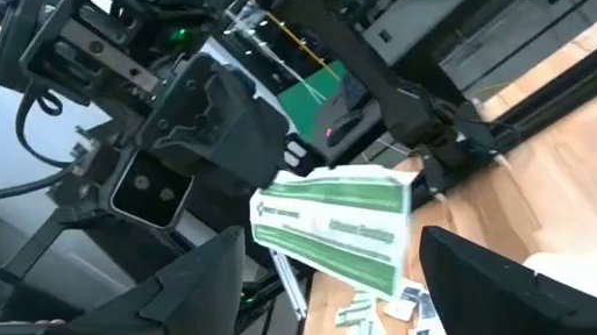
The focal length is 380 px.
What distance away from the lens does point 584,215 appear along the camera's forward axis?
1.302ft

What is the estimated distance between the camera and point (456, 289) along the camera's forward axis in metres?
0.084

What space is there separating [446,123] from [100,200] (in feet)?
1.595

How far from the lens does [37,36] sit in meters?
0.166

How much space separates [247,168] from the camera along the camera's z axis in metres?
0.172

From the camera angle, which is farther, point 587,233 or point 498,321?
point 587,233

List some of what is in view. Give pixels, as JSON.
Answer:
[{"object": "green-and-white strip", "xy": [333, 233]}]

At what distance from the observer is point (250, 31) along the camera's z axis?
3.628m

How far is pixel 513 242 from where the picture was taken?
44.4cm

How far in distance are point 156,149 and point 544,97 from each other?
0.586 meters

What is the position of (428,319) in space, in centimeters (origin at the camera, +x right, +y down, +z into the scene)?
(16.1, 18.8, 45.8)

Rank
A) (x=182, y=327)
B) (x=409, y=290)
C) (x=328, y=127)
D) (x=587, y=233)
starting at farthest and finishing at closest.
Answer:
(x=328, y=127) → (x=409, y=290) → (x=587, y=233) → (x=182, y=327)

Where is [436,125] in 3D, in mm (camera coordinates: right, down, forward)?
(204, -62, 553)

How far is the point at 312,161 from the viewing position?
284 mm

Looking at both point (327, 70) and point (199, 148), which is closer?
point (199, 148)

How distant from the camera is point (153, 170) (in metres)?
0.231

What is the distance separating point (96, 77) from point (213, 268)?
0.152m

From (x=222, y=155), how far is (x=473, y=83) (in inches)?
115.84
